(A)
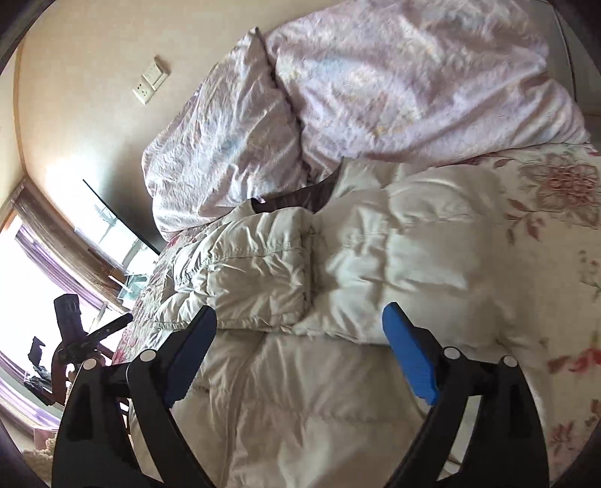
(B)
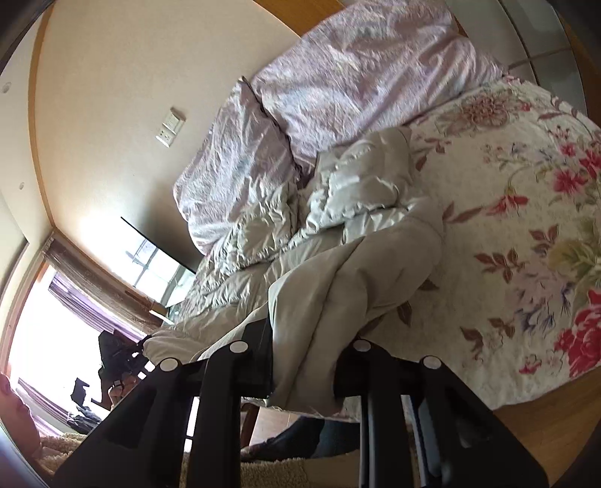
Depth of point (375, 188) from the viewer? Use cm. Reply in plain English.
Maybe 25.0 centimetres.
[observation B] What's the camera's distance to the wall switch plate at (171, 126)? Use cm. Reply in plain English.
73.7 centimetres from the camera.
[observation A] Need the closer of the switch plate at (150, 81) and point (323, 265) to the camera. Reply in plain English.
Point (323, 265) is the nearer one.
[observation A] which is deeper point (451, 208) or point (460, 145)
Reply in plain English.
point (460, 145)
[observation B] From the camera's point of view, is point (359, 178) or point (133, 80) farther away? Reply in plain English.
Point (133, 80) is farther.
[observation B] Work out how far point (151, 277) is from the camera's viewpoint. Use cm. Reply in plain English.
Somewhere near 263.9 centimetres.
